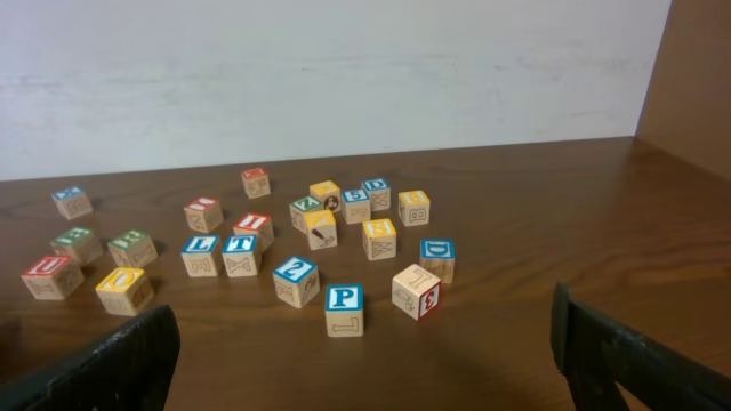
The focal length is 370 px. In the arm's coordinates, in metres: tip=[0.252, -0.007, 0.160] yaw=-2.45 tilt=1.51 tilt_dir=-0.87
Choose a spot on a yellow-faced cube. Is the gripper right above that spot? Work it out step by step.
Yellow-faced cube: at (126, 292)
Going straight down, the gripper lands: below the image
Offset right in the image ≈ -0.210 m
Offset up in the image ≈ 0.171 m
Image right, in the arm's axes = (cos(yaw), sin(yaw)) = (cos(-2.45), sin(-2.45)) = (-0.770, -0.638)
Image up, in the arm's axes = (-sin(yaw), cos(yaw)) = (0.638, -0.770)
Move = offset right × image right + offset up × image up = -0.210 × (-0.770, -0.638) + 0.171 × (0.638, -0.770) = (0.271, 0.002) m
New position = tip + move = (0.252, -0.007) + (0.271, 0.002) = (0.523, -0.005) m
Distance to move = √(0.271² + 0.002²) = 0.271 m
Lined up (within 0.02 m)? 0.271 ≥ 0.02, so no
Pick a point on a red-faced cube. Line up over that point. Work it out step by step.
Red-faced cube: at (51, 277)
Going straight down, the gripper lands: below the image
Offset right in the image ≈ -0.295 m
Offset up in the image ≈ 0.195 m
Image right, in the arm's axes = (cos(yaw), sin(yaw)) = (cos(-2.45), sin(-2.45)) = (-0.770, -0.638)
Image up, in the arm's axes = (-sin(yaw), cos(yaw)) = (0.638, -0.770)
Move = offset right × image right + offset up × image up = -0.295 × (-0.770, -0.638) + 0.195 × (0.638, -0.770) = (0.352, 0.038) m
New position = tip + move = (0.252, -0.007) + (0.352, 0.038) = (0.604, 0.031) m
Distance to move = √(0.352² + 0.038²) = 0.354 m
Lined up already (within 0.02 m)? 0.354 ≥ 0.02, so no
